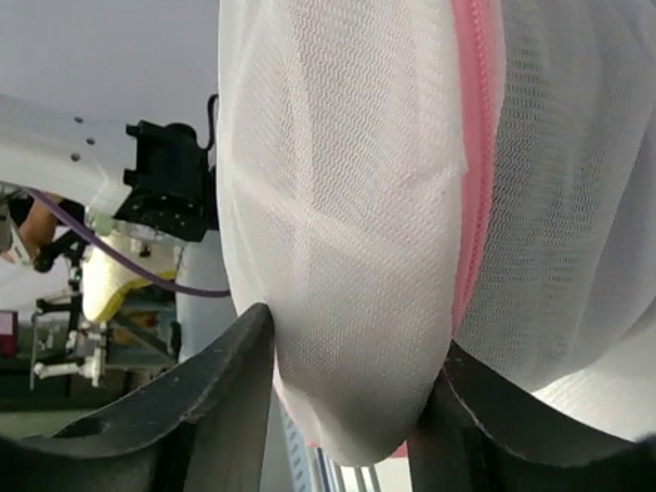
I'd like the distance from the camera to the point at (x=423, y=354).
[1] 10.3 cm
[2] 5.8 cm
1
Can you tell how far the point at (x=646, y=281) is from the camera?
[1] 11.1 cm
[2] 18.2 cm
2
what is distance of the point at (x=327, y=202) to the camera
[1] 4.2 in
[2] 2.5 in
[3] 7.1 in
1
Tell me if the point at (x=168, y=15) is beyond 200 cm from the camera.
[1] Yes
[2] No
2
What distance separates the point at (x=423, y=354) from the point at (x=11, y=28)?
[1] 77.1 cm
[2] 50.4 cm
1
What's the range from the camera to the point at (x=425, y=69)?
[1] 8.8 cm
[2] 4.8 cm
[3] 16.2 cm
1
